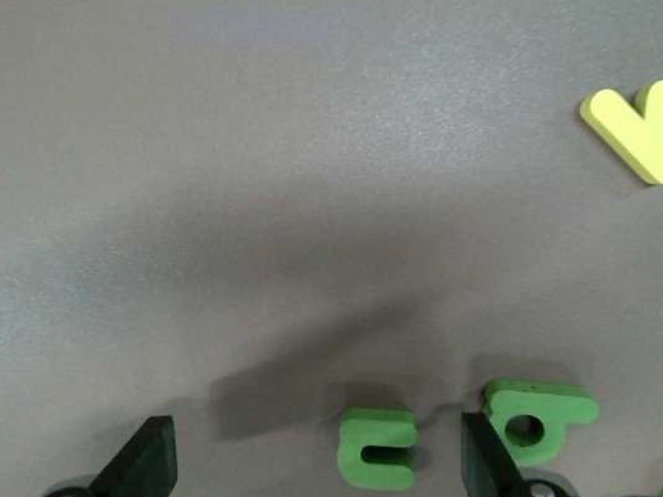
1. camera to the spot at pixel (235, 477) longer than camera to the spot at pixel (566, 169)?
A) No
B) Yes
B)
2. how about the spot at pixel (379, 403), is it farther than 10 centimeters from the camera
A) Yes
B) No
A)
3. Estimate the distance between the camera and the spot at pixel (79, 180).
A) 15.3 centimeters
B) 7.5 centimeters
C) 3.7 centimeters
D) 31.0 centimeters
A)
